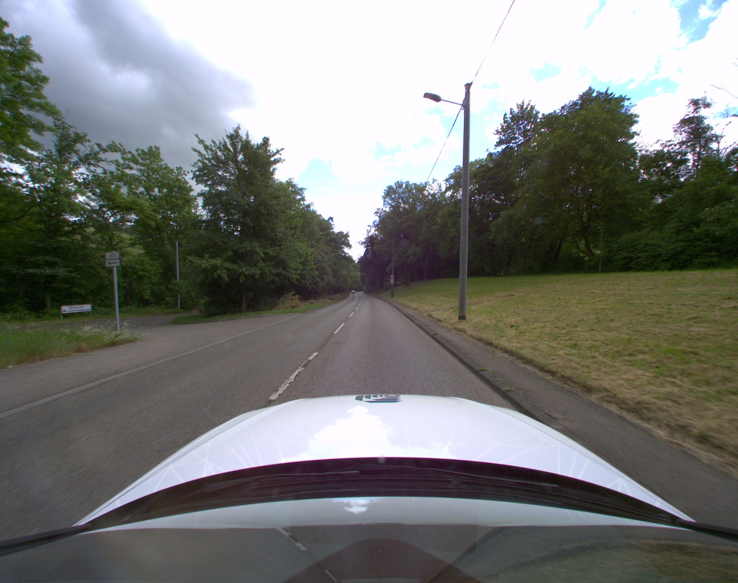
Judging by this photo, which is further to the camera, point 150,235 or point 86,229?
point 150,235

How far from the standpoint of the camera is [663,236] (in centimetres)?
1775

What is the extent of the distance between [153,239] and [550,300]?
4104cm

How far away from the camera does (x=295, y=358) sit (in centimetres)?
646

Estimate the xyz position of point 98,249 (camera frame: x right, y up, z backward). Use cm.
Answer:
(-2933, 421, -2941)

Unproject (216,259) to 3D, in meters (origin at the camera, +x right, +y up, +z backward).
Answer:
(-9.51, 1.81, -16.67)

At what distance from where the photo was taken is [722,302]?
266 inches

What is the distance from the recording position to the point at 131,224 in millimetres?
32354

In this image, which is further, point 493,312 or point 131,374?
point 493,312

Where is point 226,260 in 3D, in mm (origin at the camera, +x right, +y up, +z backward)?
(-9351, 1863, -17514)

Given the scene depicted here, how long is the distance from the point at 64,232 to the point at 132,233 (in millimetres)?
7011

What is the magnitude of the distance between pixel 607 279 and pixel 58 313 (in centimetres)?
4074

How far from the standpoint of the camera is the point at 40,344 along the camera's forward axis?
261 inches

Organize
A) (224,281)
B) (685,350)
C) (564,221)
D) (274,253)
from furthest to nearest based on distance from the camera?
(564,221) > (274,253) > (224,281) > (685,350)

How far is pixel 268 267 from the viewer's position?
1834 cm

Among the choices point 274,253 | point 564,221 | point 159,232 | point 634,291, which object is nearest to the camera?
point 634,291

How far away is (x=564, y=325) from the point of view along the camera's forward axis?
7.54 meters

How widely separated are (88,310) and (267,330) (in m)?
26.1

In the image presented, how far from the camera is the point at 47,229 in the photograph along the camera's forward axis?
28804mm

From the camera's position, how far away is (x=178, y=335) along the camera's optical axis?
406 inches

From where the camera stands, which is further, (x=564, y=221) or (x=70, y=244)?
(x=70, y=244)

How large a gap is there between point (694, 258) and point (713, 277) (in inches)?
315

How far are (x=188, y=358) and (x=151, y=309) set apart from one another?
30.2m
